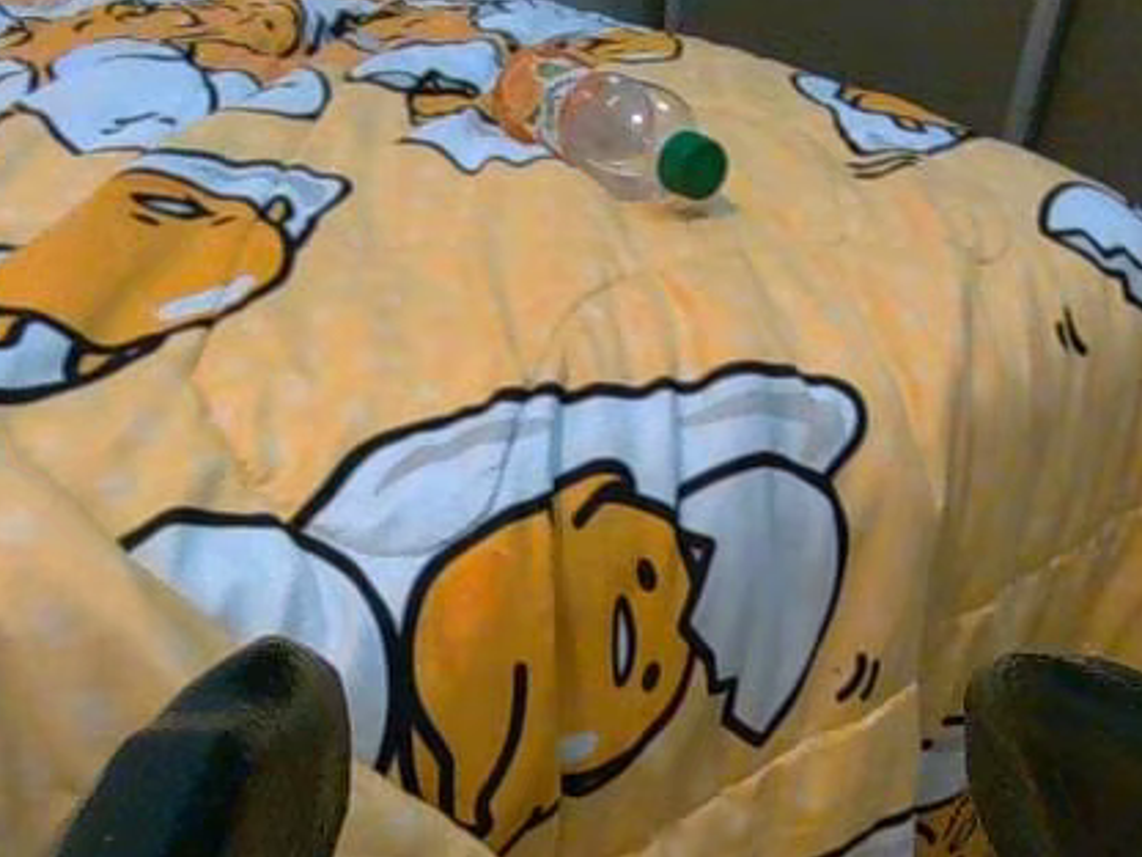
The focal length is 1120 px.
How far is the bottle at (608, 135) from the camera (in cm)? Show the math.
Physical size ≈ 5.1 cm
Endpoints: (591, 171), (636, 80)
Size in pixels = sqrt((636 - 591)^2 + (171 - 80)^2) = 102 px
Depth = focal length * physical size / size in pixels = 1120 * 5.1 / 102 = 56.0 cm
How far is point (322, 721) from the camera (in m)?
0.100
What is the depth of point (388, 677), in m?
0.359
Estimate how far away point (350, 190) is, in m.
0.535
